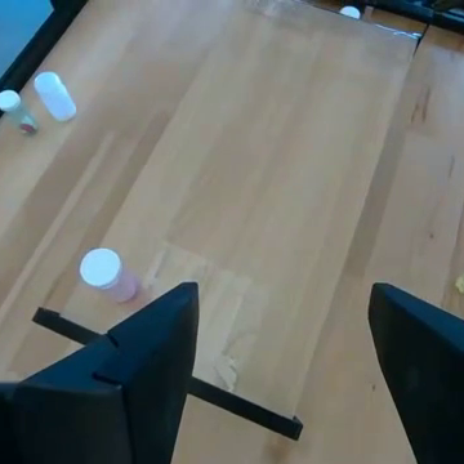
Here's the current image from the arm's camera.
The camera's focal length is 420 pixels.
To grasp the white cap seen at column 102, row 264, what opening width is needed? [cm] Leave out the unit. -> 2.7
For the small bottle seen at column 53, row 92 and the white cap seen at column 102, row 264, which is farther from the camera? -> small bottle
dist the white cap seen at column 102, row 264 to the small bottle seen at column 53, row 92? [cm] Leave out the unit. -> 34.6
